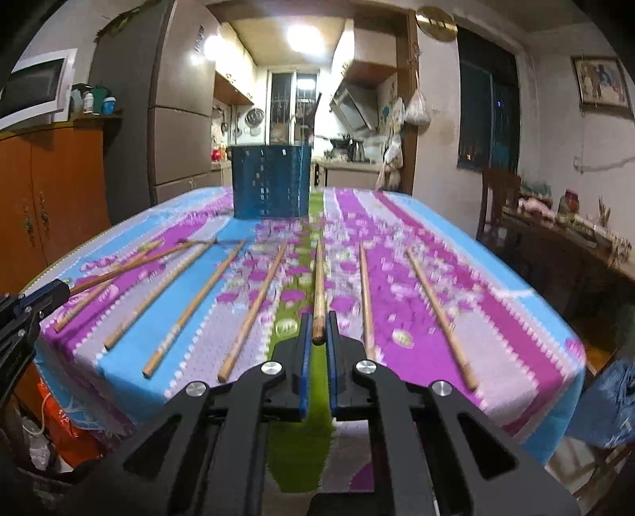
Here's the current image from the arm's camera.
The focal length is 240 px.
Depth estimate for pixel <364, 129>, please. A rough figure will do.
93 in.
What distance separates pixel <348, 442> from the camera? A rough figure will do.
4 in.
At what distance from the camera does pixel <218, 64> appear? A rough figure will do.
57 in.
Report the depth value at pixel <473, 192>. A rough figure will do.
62 in.
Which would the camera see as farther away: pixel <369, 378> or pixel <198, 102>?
Pixel <198, 102>.
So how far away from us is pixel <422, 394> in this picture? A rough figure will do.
3 in.
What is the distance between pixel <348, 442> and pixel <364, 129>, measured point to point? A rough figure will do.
109 in.
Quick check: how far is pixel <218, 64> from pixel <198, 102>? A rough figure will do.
39 in.
